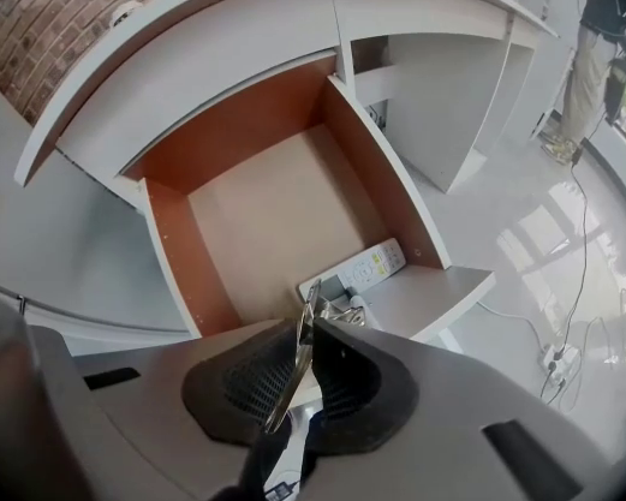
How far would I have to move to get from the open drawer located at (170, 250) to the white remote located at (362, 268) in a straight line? My estimate is 24.9 cm.
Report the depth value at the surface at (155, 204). About 17.6 cm from the camera.
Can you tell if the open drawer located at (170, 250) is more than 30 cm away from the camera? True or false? False.
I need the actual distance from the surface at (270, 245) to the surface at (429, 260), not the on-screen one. The distance is about 21.5 cm.
